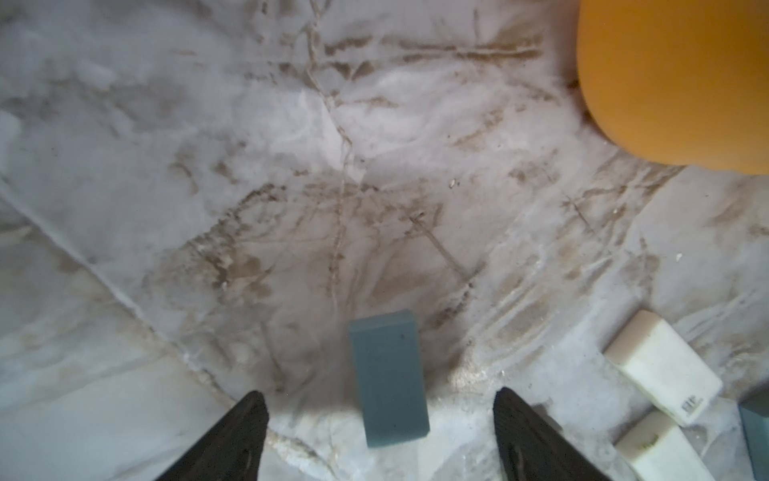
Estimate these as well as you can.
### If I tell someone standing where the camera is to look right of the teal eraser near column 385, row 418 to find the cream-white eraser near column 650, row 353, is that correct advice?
yes

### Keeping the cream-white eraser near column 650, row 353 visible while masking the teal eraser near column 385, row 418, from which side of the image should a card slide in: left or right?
left

